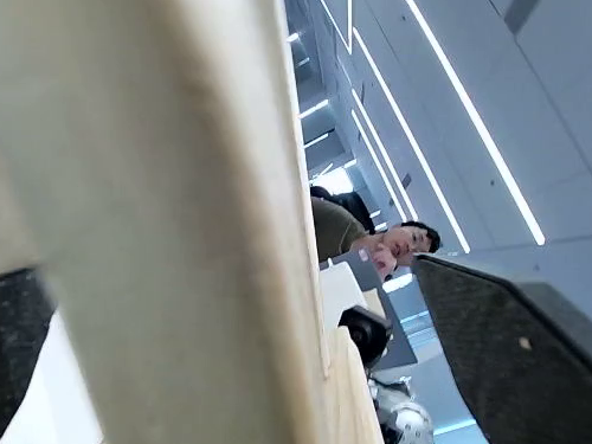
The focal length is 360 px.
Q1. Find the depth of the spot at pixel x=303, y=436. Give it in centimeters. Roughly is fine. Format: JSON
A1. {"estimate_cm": 5}

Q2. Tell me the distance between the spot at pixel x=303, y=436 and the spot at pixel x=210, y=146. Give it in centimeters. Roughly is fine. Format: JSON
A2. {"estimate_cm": 5}

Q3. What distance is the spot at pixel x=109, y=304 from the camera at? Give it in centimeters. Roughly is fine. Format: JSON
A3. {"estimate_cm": 5}

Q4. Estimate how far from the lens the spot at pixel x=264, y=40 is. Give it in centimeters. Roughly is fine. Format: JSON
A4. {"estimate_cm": 7}

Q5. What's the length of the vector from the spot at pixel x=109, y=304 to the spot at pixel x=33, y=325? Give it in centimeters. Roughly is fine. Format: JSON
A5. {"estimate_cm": 2}

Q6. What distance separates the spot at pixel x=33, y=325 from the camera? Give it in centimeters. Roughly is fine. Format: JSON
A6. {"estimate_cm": 6}

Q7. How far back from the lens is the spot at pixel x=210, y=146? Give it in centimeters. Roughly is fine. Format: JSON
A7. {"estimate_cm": 5}

